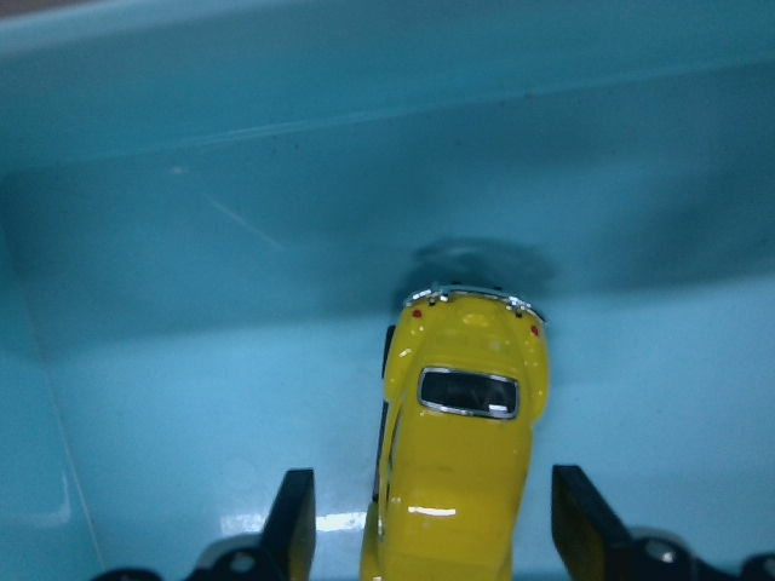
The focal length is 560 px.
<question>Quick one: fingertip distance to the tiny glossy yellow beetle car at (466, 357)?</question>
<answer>about 4.9 cm</answer>
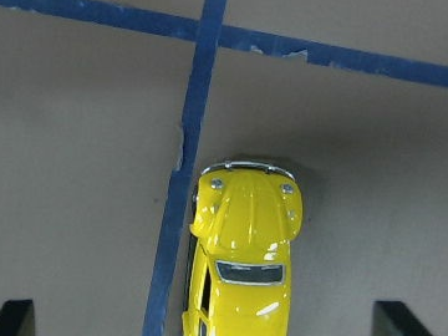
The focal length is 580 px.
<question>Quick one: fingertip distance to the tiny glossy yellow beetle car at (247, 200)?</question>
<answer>about 7.9 cm</answer>
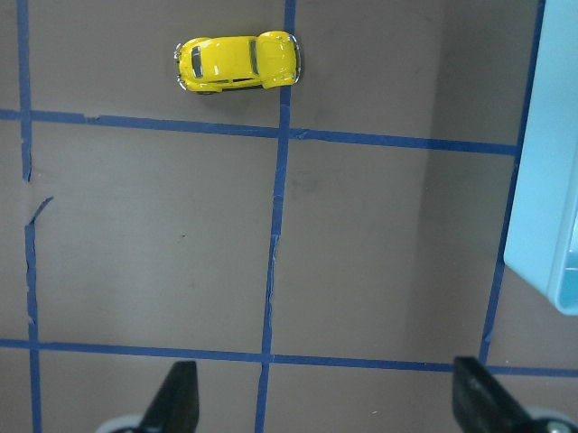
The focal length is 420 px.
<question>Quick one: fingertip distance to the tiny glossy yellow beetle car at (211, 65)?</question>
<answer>about 28.9 cm</answer>
